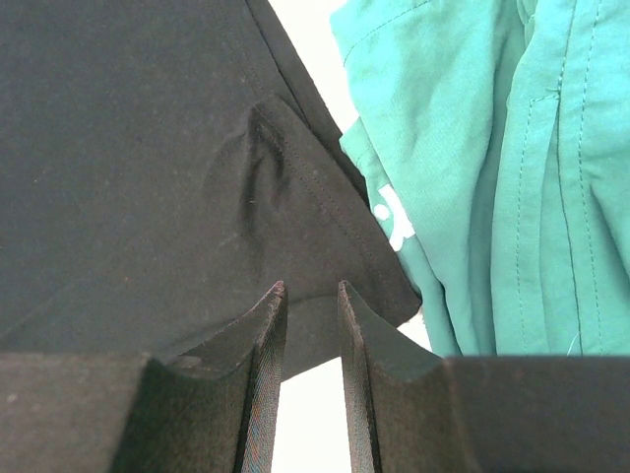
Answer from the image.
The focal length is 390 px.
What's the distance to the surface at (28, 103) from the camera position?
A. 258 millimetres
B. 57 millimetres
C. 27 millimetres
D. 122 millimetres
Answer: A.
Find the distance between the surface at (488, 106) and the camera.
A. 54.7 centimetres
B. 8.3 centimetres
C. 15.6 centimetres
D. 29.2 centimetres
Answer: C.
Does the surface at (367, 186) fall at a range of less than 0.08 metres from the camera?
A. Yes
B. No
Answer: B.
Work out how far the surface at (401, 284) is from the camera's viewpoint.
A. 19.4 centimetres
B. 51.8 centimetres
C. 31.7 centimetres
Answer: A.
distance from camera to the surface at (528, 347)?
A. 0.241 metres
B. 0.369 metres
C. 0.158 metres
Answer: C.
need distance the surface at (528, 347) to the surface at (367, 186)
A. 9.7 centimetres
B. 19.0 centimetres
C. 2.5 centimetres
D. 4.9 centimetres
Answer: A.
